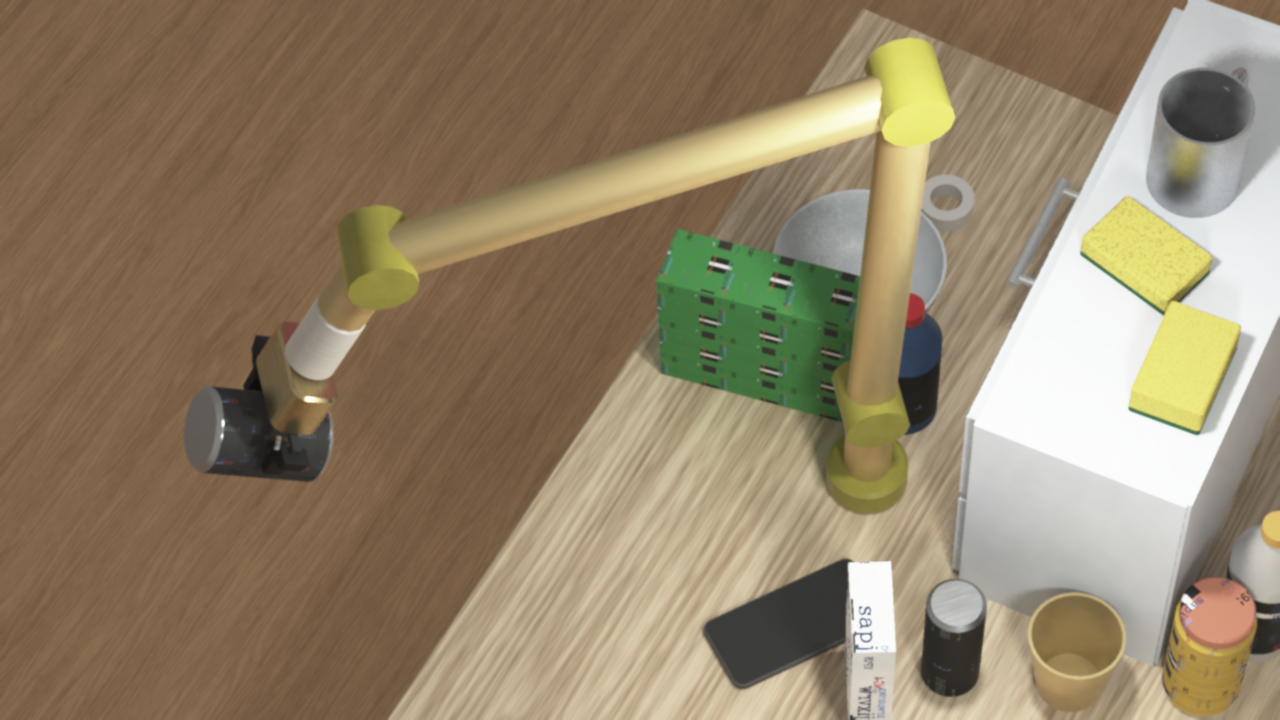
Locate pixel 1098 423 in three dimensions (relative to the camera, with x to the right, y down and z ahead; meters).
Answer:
(0.388, 0.054, 2.795)

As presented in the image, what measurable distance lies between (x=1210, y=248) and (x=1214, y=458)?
0.21m

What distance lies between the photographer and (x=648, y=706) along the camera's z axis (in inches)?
117.66

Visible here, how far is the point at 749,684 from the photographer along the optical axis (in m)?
2.99

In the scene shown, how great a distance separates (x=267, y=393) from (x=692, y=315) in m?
0.47

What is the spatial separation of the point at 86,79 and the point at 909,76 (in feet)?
6.92

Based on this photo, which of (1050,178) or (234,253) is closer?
(1050,178)

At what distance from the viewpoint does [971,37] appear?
14.541 ft

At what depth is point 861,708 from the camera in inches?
114.78

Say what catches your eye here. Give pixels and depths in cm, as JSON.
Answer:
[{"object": "phone", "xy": [782, 626], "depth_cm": 301.8}, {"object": "sponge", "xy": [1145, 255], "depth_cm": 285.1}]

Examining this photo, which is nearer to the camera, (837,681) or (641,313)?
(837,681)

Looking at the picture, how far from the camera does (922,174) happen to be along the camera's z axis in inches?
105.10

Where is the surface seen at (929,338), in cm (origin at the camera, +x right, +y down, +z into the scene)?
(26.5, -2.0, 302.7)

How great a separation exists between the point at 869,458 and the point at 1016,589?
0.588ft

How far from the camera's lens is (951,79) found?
3354 millimetres

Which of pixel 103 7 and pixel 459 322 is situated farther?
pixel 103 7

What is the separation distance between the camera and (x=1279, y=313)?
112.09 inches

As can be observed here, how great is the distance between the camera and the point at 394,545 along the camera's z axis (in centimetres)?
404.6
